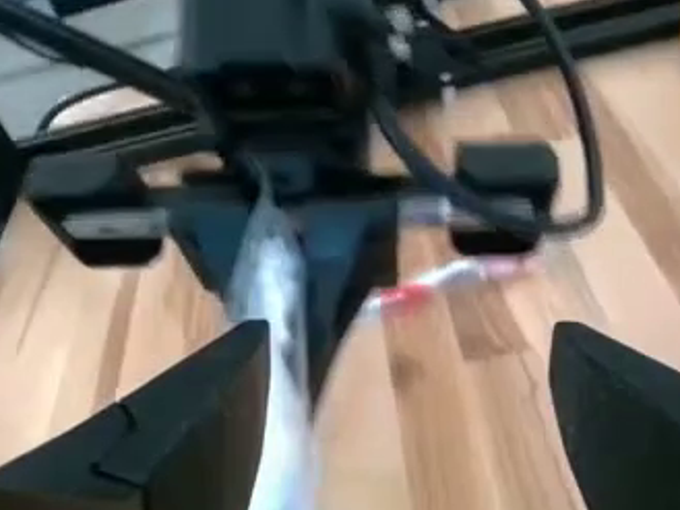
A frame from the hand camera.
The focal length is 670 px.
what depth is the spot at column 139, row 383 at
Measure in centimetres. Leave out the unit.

43.5

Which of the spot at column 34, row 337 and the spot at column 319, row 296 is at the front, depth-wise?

spot at column 319, row 296

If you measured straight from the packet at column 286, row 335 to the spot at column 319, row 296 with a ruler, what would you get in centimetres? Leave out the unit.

2.1

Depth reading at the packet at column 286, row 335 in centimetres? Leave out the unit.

19.6

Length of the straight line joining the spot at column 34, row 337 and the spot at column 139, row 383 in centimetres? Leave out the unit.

10.8

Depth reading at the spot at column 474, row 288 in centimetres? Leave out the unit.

43.1

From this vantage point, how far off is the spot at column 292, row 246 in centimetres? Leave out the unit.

21.1

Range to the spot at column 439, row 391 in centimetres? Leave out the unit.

38.2

